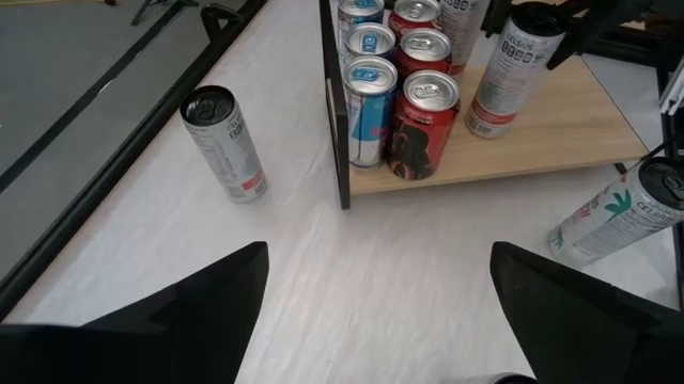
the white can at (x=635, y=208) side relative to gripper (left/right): right
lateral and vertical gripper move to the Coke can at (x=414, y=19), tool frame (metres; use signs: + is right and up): (0.07, 0.11)
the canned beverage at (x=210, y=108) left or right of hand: left
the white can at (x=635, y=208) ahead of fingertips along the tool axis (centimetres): 18
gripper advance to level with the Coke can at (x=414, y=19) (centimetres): 33
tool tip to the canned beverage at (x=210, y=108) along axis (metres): 0.25
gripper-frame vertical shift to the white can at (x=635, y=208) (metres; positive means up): -0.06
